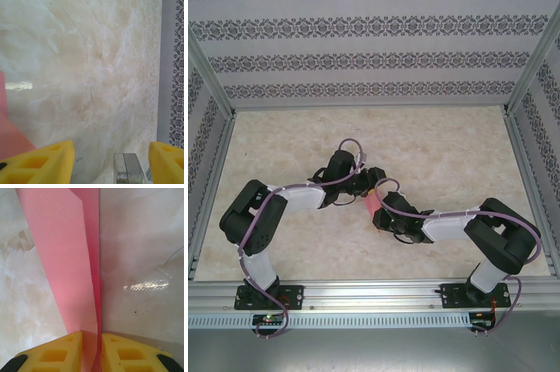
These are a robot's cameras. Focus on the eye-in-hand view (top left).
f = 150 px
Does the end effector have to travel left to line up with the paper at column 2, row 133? yes
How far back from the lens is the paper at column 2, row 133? 12.2cm
